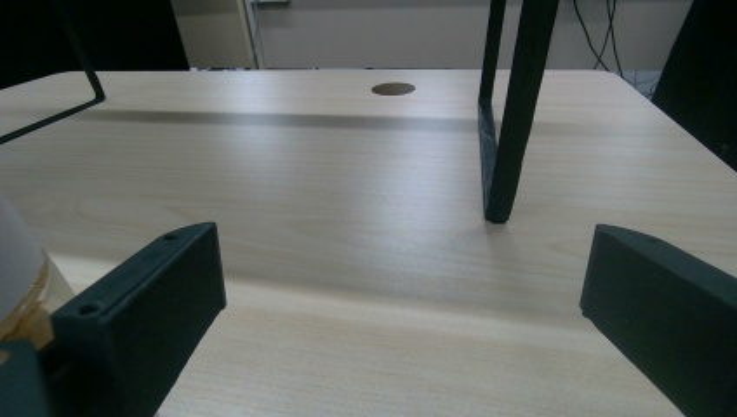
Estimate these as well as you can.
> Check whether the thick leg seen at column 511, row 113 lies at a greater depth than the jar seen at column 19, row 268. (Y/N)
Y
